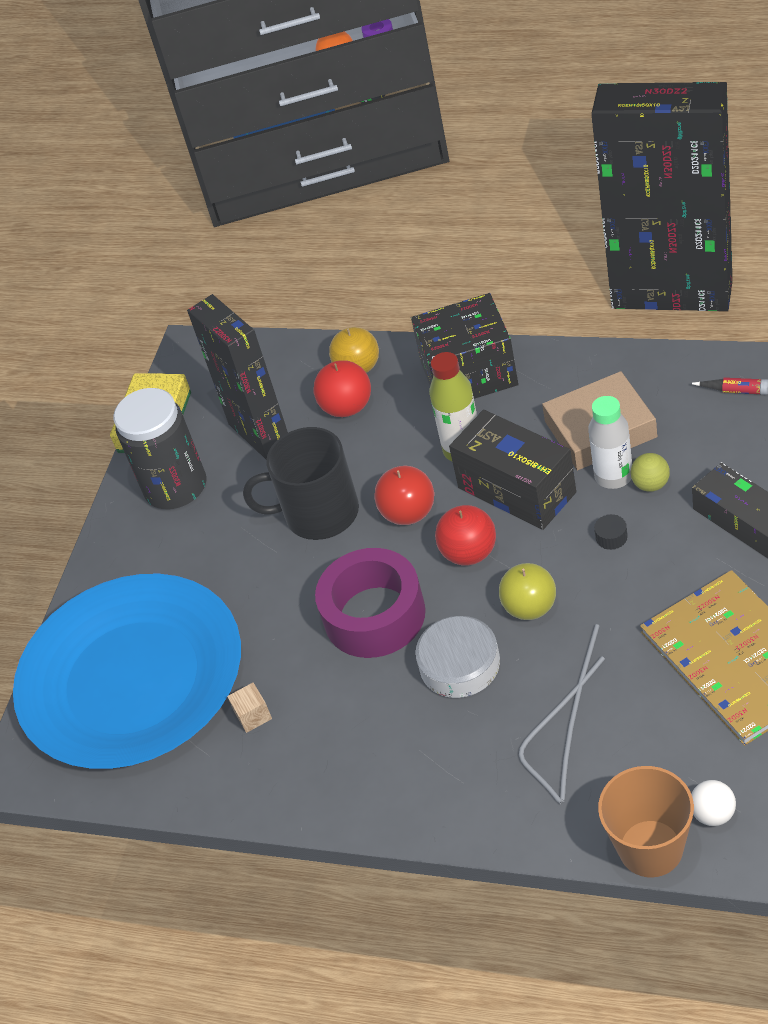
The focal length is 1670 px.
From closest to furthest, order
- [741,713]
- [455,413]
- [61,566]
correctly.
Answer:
1. [741,713]
2. [455,413]
3. [61,566]

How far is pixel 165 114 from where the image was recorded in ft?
13.34

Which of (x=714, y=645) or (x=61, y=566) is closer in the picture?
(x=714, y=645)

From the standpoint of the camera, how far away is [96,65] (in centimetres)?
426.0

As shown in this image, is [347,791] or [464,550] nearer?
[347,791]

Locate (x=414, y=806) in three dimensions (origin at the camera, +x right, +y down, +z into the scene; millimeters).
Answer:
(30, 291, 1654)

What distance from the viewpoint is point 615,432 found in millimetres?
1808

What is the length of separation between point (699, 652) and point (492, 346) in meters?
0.46

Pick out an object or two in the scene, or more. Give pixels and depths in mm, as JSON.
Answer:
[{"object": "can", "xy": [458, 656], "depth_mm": 1718}]

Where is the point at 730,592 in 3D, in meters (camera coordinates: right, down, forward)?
(0.360, 0.084, 1.737)

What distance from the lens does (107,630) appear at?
1864 mm

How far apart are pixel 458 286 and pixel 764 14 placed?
3.561 feet

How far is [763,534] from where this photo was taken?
174.6cm

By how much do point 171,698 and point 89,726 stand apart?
0.301 feet

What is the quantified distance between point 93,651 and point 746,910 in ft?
2.47

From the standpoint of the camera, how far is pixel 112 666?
1831 millimetres

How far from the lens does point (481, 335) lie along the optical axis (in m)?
1.95

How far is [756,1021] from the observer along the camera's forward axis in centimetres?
237.8
